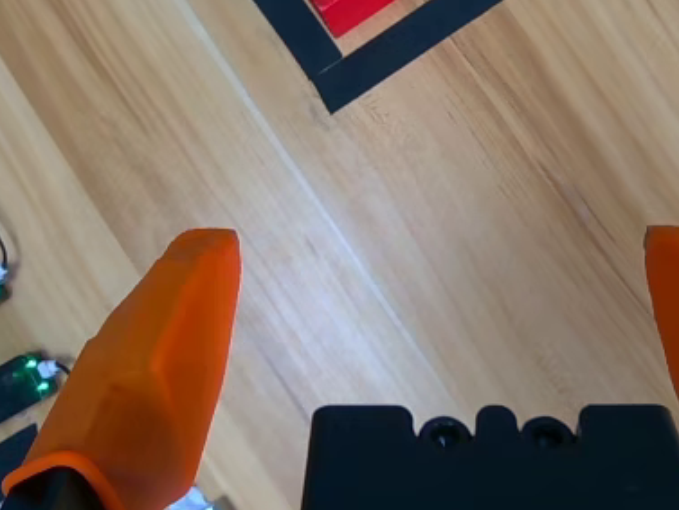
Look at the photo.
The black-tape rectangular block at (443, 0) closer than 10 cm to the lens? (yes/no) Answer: no
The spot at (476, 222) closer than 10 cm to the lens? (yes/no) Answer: no
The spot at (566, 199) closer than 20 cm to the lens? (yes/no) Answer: no
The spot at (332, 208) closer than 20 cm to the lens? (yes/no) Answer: no
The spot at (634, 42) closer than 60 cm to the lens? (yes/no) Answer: yes
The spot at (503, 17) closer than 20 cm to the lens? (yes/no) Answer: no
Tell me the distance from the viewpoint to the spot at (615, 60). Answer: Close to 31.6 cm.
